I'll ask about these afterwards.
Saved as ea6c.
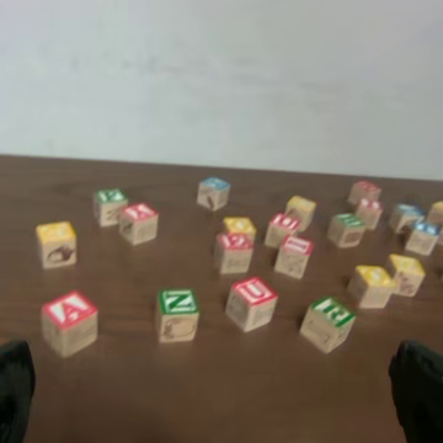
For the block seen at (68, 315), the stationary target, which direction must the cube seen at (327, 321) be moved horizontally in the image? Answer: left
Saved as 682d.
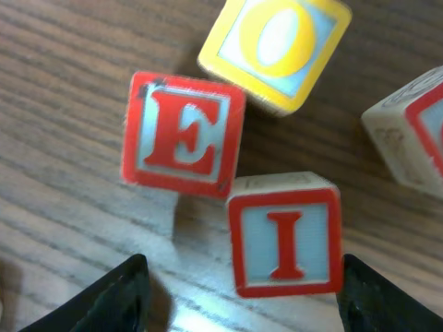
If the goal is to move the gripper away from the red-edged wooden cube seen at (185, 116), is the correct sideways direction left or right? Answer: right
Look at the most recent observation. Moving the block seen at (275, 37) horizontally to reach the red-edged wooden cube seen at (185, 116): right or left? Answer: left
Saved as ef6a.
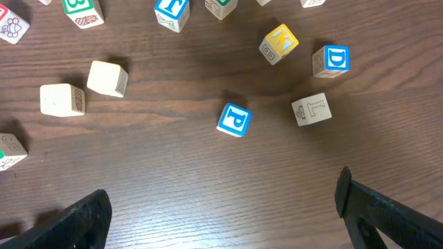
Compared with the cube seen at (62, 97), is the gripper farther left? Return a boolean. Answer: false
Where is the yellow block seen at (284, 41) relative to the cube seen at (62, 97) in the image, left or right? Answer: right
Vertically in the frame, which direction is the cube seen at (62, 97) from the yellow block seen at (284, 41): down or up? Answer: down
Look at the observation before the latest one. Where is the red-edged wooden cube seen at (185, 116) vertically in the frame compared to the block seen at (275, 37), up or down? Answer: down
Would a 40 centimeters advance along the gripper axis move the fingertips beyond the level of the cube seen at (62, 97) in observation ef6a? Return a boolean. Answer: true
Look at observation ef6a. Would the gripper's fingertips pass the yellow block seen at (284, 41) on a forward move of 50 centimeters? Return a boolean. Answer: true
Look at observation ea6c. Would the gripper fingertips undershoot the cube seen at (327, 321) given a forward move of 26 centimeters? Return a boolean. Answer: false
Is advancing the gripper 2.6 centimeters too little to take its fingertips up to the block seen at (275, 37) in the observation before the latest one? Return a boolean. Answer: false
